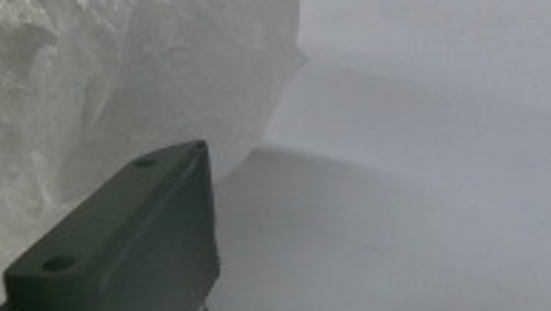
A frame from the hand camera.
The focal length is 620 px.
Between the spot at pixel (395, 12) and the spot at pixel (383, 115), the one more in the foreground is the spot at pixel (383, 115).
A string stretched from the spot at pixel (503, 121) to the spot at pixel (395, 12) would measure 15.8 cm.
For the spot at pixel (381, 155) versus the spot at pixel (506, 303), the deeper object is the spot at pixel (381, 155).
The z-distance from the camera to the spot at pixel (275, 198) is 26.8 cm.
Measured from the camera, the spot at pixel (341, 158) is 28.3 cm away.
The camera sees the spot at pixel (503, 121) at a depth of 28.5 cm.
